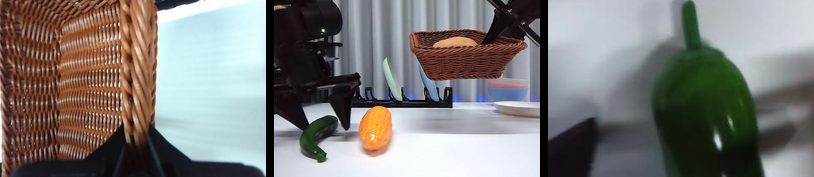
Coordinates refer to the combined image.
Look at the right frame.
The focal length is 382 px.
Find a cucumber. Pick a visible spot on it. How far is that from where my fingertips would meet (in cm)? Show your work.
Where the fingertips would meet: at (710, 130), depth ≈ 13.3 cm
Cucumber: at (713, 154), depth ≈ 10.9 cm
Ahead = object depth - fingertip depth = 10.9 - 13.3 = -2.4 cm
Right of the fingertips ≈ 0.1 cm
Down from the fingertips ≈ 0.2 cm
Distance = √(ahead² + right² + down²) = √((-2.4)² + 0.1² + 0.2²) = 2.4 cm
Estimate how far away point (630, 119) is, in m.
0.142
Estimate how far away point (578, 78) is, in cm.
14.5
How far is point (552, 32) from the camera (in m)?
0.144
